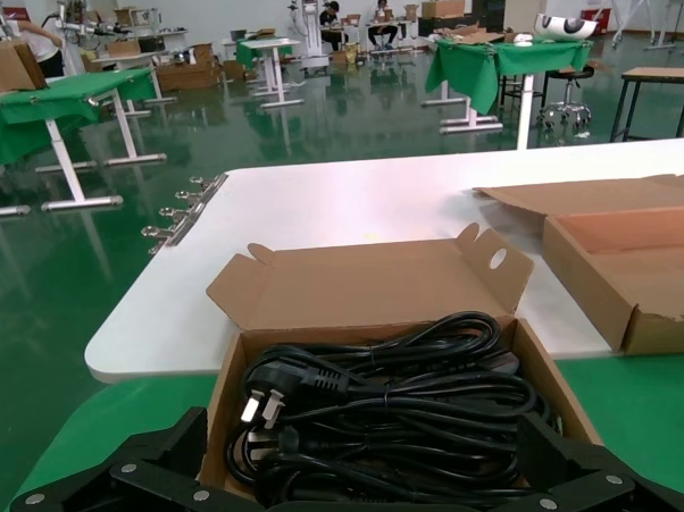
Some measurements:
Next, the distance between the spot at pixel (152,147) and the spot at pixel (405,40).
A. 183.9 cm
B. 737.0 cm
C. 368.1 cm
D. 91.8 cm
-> C
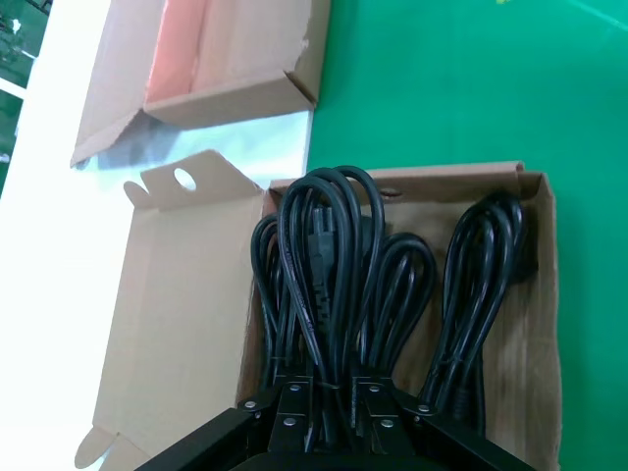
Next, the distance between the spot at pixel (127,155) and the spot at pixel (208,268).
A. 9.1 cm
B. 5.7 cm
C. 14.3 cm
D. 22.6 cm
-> D
